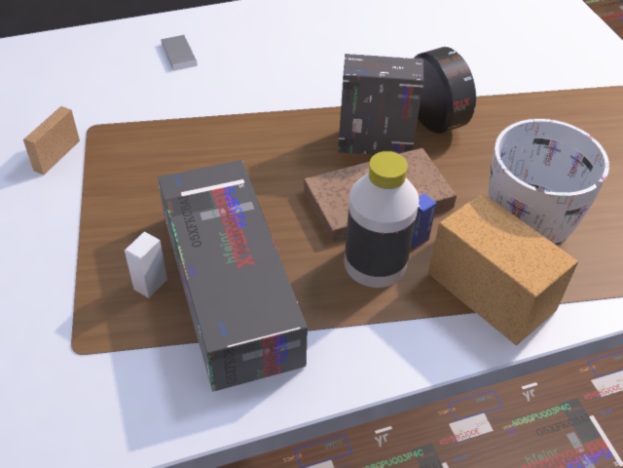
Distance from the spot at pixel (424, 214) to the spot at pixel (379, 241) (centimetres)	6.8 cm
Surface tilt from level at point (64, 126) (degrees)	90°
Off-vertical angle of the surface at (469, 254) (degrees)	0°
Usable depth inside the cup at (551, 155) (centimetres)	8.9 cm
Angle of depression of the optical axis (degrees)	48°
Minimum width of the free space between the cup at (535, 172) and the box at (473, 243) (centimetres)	0.8 cm
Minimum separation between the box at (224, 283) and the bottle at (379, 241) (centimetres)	6.5 cm
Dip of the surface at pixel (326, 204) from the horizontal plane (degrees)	0°
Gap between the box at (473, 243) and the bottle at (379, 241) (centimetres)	1.9 cm
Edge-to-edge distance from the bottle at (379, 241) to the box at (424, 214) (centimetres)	1.2 cm
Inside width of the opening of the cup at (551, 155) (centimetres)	9.0 cm
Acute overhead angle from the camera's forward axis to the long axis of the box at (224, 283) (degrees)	20°
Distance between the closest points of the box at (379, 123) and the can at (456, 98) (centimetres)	1.8 cm
